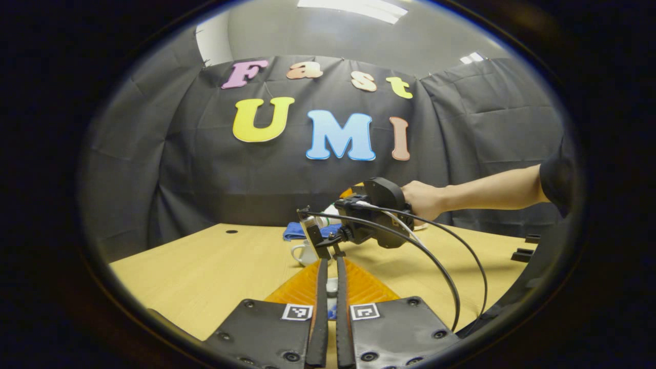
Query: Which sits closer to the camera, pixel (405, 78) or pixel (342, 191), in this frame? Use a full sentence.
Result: Out of pixel (405, 78) and pixel (342, 191), closest to the camera is pixel (342, 191).
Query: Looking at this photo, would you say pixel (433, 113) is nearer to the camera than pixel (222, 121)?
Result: no
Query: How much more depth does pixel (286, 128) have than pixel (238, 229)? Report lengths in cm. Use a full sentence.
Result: Depth-wise, pixel (286, 128) exceeds pixel (238, 229) by 12.2 centimeters.
